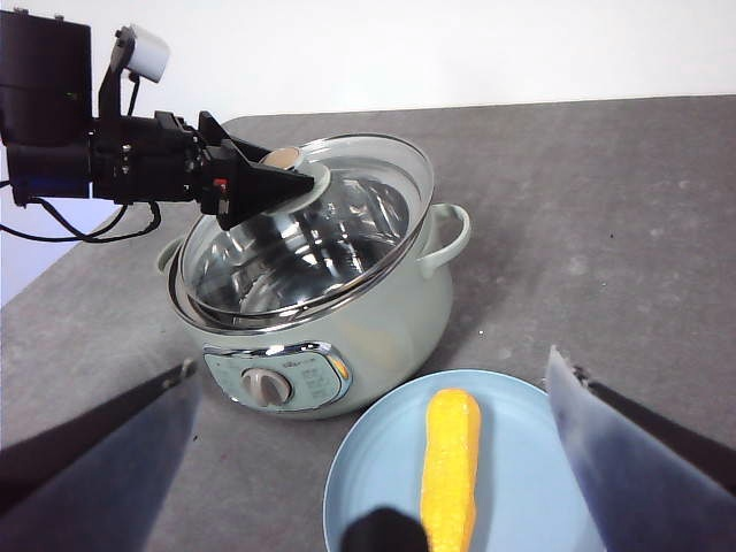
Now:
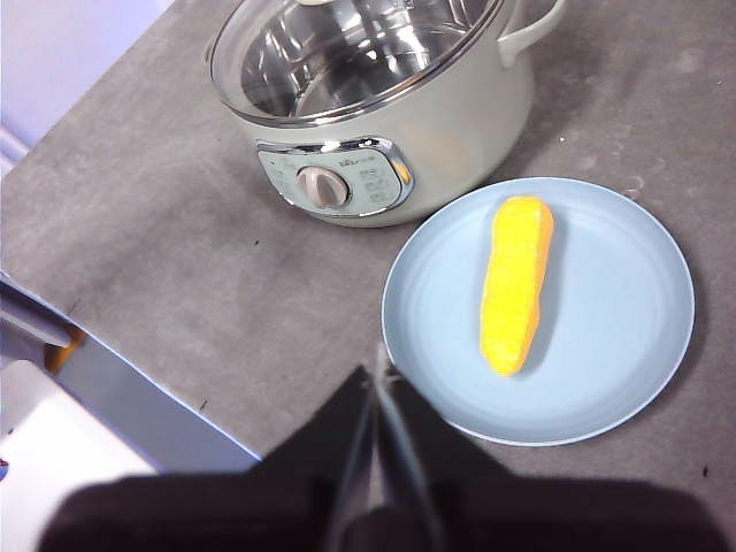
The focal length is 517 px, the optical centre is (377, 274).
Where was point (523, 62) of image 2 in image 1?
[442, 270]
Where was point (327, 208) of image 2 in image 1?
[270, 406]
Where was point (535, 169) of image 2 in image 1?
[460, 360]
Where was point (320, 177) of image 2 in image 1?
[264, 378]
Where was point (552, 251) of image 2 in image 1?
[483, 440]
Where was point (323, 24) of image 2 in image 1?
[264, 232]
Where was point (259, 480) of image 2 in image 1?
on the gripper
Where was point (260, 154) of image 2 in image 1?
[206, 356]
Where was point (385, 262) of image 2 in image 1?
[327, 455]
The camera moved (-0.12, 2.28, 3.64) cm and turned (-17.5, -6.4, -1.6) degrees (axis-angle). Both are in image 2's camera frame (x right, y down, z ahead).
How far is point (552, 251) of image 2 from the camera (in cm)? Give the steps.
In image 1: (483, 440)
Lens distortion: small
Corrected for the turn = (483, 440) rotated by (17.5, 6.4, 1.6) degrees = (536, 282)
Shift in y = 282 − 251 = 31 px
Pixels from centre = 282 − 274 = 8 px
Depth = (focal length × move down − pixels from centre × move ahead) ÷ shift = (517 × 2.28 − 8 × 3.64) ÷ 31 = (1178.76 − 29.12) ÷ 31 = 1149.64 ÷ 31 = 37.1 cm
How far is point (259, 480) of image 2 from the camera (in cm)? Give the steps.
In image 1: it moves with the camera, so can't triangulate
Depth ≈ 5.7 cm
